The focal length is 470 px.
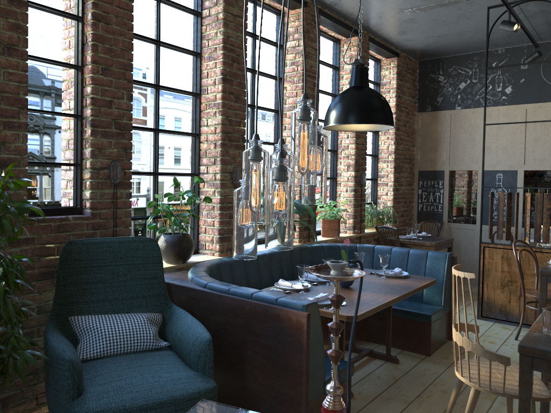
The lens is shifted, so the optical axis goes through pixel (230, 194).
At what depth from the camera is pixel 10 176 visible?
2585 mm

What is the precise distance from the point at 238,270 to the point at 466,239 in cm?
447

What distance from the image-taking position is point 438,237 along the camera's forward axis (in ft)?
20.8

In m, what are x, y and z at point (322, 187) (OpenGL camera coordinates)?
(0.29, 0.02, -1.47)

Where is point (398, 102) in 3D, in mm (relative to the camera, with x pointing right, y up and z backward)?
(2374, 1296, -6689)

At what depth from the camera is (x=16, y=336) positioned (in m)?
2.20

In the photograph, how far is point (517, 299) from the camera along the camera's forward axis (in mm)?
4859

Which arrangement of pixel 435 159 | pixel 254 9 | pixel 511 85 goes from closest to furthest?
1. pixel 254 9
2. pixel 511 85
3. pixel 435 159

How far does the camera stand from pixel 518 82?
637cm

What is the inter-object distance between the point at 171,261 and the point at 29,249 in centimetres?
112

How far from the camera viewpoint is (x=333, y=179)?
591 cm

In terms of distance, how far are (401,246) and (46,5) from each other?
495cm

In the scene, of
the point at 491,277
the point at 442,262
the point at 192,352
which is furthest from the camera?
the point at 491,277

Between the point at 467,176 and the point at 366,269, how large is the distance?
3401 mm

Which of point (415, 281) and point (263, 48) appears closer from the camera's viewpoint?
point (415, 281)

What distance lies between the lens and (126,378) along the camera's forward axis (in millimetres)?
2215

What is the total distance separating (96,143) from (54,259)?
0.76 m

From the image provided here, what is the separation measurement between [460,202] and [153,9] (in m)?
5.27

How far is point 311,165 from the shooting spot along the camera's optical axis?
1.37 metres

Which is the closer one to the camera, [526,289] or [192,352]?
[192,352]

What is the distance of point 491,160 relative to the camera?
6.58m

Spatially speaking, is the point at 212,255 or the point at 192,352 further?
the point at 212,255

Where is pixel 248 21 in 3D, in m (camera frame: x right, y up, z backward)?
(0.17, 1.66, -4.56)
